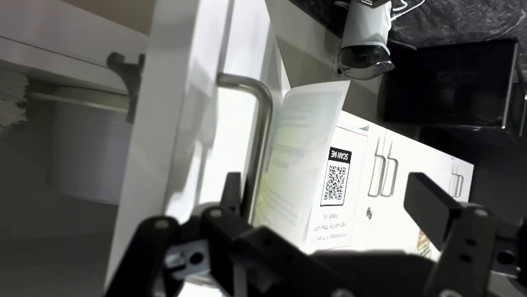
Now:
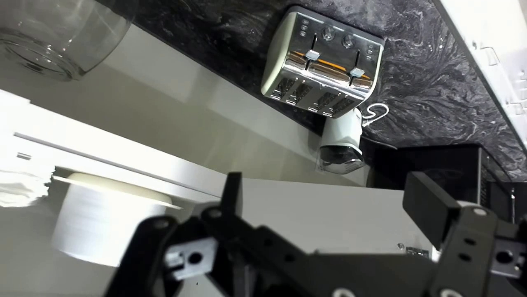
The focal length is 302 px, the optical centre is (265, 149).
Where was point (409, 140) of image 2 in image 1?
[434, 38]
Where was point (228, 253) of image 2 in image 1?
on the gripper
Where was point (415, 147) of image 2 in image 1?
[438, 47]
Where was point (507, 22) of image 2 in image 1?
out of view
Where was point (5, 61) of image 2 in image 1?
out of view
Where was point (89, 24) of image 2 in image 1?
out of view
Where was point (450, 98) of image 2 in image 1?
out of view
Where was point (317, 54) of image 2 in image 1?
out of view
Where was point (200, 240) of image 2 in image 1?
on the gripper
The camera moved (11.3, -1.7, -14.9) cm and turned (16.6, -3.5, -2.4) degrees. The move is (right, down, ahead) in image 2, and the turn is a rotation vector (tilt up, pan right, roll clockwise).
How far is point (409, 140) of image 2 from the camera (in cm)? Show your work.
Match in image 1: (434, 38)
Lens distortion: small
Without the rotation = (434, 38) rotated by (-16.6, 3.5, 2.4) degrees = (451, 135)
Shift in x = 451 - 409 = 42 px
Pixels from centre = 451 - 265 = 186 px
Depth = (focal length * move right - pixels from centre * move ahead) / shift = (302 * 11.3 - 186 * (-14.9)) / 42 = (3412.6 - (-2771.4)) / 42 = 6184 / 42 = 147.2 cm
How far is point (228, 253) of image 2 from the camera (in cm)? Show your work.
Match in image 1: it moves with the camera, so can't triangulate
Depth ~ 9.8 cm
